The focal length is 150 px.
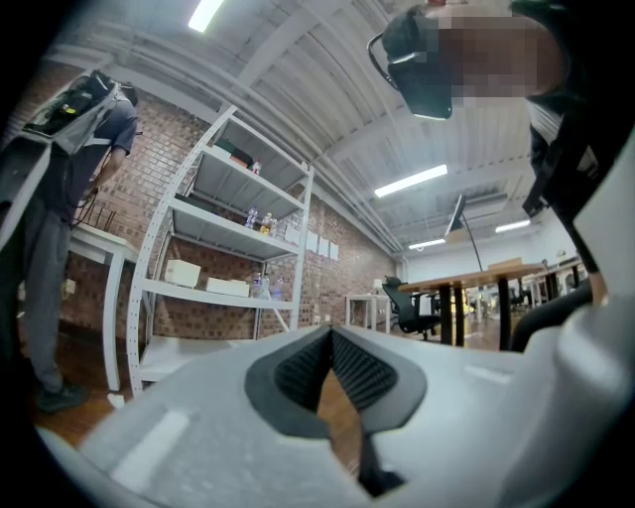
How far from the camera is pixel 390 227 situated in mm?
3935

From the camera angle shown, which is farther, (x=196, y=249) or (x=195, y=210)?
(x=196, y=249)

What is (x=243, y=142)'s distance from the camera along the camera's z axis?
101.7cm

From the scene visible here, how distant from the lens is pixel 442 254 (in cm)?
382.1

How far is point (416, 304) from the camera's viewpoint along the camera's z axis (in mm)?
1321

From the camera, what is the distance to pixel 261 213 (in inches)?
54.82

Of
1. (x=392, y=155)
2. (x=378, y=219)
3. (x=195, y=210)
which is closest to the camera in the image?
(x=195, y=210)

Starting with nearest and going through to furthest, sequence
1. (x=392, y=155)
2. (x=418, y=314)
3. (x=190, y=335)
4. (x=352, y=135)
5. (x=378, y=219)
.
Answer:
(x=190, y=335) < (x=418, y=314) < (x=352, y=135) < (x=392, y=155) < (x=378, y=219)

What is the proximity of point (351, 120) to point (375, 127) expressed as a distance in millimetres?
339

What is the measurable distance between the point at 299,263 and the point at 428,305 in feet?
14.194

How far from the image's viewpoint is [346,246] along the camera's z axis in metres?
2.692

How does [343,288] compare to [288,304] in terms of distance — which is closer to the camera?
[288,304]

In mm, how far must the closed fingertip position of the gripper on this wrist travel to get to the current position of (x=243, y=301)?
808

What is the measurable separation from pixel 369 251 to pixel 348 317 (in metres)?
1.668

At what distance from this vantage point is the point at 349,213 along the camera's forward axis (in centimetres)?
300.0

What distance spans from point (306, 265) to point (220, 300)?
1.286m

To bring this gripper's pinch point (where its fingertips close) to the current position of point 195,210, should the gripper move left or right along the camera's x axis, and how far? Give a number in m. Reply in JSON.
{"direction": "left", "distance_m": 0.640}

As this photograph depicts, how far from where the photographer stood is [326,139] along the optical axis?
1.892 metres

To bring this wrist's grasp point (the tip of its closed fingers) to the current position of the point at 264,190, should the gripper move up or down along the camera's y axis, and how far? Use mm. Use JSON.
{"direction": "up", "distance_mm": 530}

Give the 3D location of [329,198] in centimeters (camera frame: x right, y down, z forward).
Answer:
(17.5, -96.1, 258.0)

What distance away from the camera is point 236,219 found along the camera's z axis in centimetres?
133.7

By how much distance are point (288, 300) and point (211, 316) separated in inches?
31.88

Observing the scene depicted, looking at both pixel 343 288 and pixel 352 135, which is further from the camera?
pixel 343 288

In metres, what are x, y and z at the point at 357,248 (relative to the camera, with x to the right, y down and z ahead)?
(0.763, -0.083, 2.986)

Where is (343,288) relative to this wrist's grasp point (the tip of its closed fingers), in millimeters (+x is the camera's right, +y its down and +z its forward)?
(382, 534, 2299)

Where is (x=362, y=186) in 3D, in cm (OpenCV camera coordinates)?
(81.2, -127.5, 266.6)

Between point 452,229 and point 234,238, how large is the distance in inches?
55.43
